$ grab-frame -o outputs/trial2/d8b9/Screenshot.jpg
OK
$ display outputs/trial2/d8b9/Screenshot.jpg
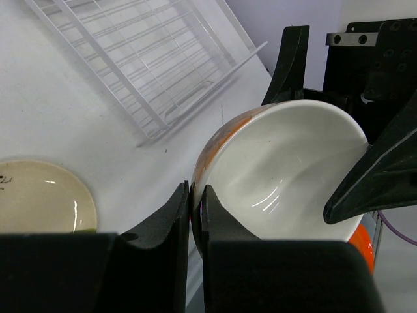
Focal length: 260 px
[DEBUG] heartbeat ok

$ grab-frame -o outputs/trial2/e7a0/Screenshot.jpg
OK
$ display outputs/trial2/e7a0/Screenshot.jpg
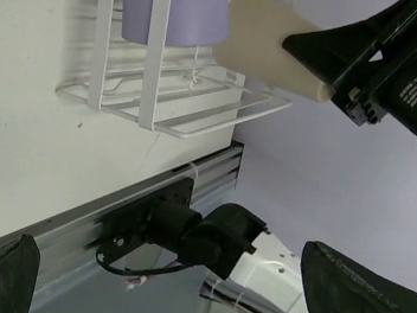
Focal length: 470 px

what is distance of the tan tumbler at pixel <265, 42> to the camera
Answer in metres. It's about 0.476 meters away.
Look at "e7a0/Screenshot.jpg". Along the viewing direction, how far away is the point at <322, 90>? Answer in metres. 0.467 meters.
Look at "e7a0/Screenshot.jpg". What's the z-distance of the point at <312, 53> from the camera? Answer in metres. That's 0.445 meters.
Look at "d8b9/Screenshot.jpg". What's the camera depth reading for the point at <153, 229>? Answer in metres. It's roughly 0.082 meters from the lens.
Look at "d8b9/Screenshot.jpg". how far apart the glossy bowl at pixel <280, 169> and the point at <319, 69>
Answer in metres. Straight line: 0.570 meters.
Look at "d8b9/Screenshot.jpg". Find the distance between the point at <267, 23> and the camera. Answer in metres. Roughly 0.643 meters from the viewpoint.
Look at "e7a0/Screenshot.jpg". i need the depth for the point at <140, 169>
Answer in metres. Around 0.581 meters.
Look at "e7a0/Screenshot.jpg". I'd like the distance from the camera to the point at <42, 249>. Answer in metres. 0.455 meters or so.
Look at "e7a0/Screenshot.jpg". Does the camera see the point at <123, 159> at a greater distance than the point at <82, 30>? yes
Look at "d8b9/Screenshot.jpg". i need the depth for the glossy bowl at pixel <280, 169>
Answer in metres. Approximately 0.186 meters.
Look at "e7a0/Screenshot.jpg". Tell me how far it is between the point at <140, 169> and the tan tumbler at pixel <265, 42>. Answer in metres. 0.220 meters or so.
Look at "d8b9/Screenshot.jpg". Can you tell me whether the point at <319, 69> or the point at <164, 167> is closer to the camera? The point at <164, 167> is in front.
